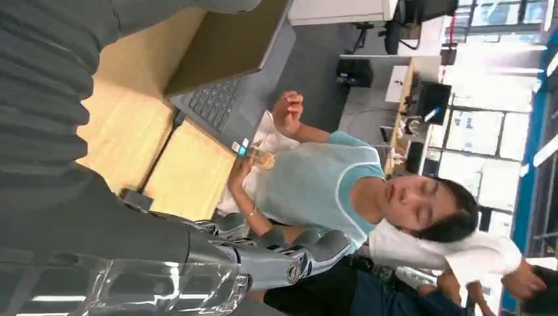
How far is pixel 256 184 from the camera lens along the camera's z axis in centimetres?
105.5

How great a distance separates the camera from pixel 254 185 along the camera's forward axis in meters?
1.054

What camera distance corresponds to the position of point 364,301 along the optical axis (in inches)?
51.47

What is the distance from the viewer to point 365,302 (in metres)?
1.304

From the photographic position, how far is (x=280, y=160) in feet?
3.388
